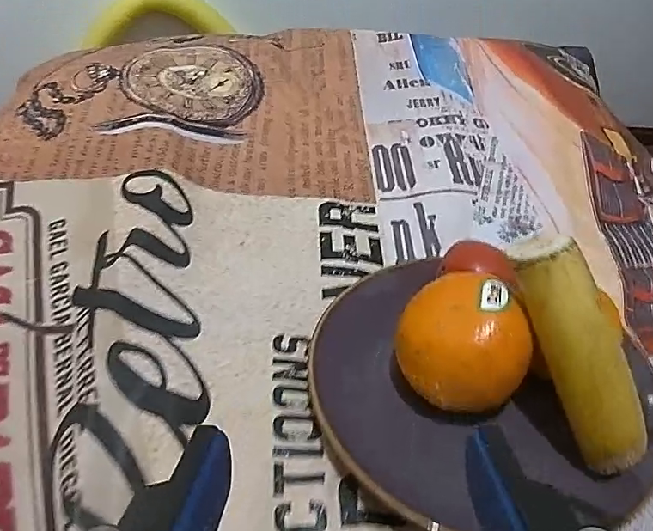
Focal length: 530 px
1. From the camera, how far is the spot at pixel (356, 393)? Write numbers in words.
twenty-four centimetres
2. How far away from the viewer does the spot at pixel (601, 241) sit? Write numbers in words.
thirty-six centimetres
3. distance from camera to the spot at pixel (33, 405)? Write numbers in words.
twenty-four centimetres
4. I need the actual distance from the spot at pixel (601, 241) to the spot at pixel (255, 257), not the on-screen one. Write numbers in words.
twenty-five centimetres
5. Say which is nearer to the lens: the spot at pixel (597, 158) or the spot at pixel (255, 257).
the spot at pixel (255, 257)
6. Between the spot at pixel (491, 221) and the spot at pixel (369, 1), which is nearer the lens?
the spot at pixel (491, 221)
7. The spot at pixel (491, 221) to the spot at pixel (356, 393), how far? Write numbers in words.
nineteen centimetres
8. Tell me how far it is between the spot at pixel (33, 405) and the spot at pixel (597, 158). Write numbers in words.
forty-six centimetres
